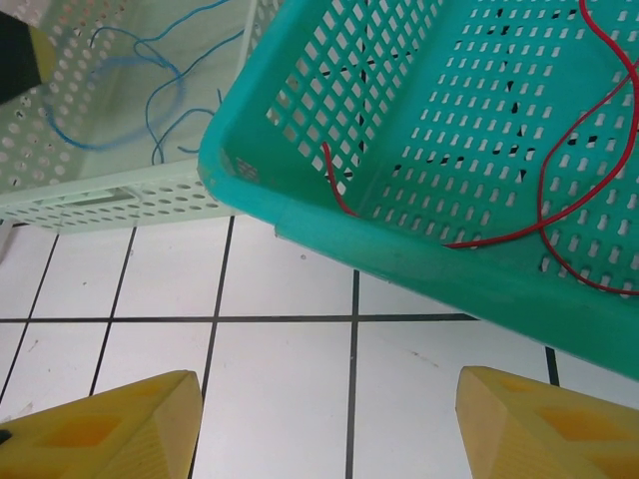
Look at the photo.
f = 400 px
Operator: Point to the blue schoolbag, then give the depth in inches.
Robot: There isn't a blue schoolbag in this view.
Operator: In 3D, how far are the fingertips from the teal basket at (301, 215), in inches?
Robot: 2.8 in
